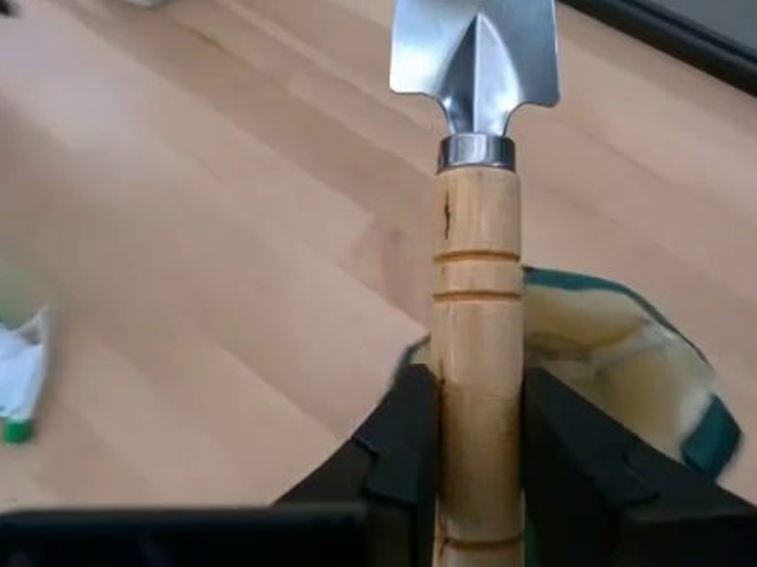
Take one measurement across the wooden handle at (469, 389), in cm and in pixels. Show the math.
Real size ≈ 1.4 cm
Edges: (440, 389), (519, 389)
Apparent size = 519 - 440 = 79 px
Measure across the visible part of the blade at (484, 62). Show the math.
Real size ≈ 3.2 cm
Edges: (392, 62), (556, 62)
Apparent size = 556 - 392 = 164 px
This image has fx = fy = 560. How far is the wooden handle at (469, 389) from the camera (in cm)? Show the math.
Depth = focal length * real size / apparent size = 560 * 1.4 / 79 = 9.9 cm
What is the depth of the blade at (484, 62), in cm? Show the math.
Depth = focal length * real size / apparent size = 560 * 3.2 / 164 = 10.9 cm
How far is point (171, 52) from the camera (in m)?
0.476
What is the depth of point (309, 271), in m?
0.402
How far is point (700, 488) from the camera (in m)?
0.063
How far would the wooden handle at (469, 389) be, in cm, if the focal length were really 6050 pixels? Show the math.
Depth = focal length * real size / apparent size = 6050 * 1.4 / 79 = 107.2 cm
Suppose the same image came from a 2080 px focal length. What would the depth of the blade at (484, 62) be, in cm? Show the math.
Depth = focal length * real size / apparent size = 2080 * 3.2 / 164 = 40.6 cm
